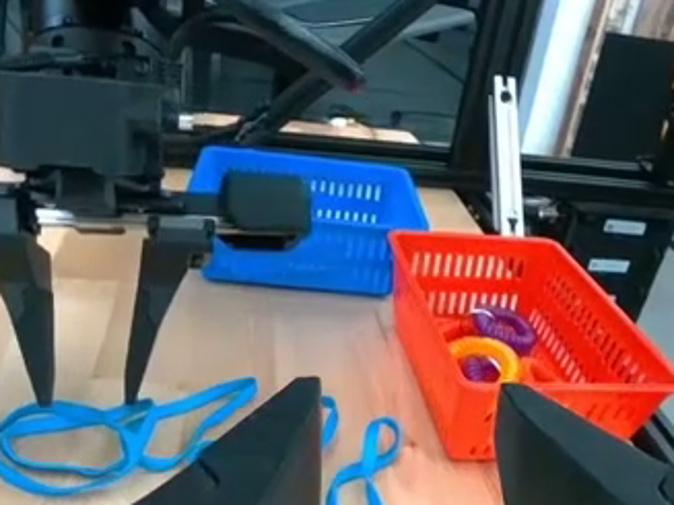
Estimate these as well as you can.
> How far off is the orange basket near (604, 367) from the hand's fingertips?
approx 0.281m
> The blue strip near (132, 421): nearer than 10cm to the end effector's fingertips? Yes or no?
No.
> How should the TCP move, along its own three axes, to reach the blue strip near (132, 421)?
Left 0.110m, down 0.111m, forward 0.179m.
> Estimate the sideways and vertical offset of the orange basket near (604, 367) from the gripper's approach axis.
Right 0.130m, down 0.106m.
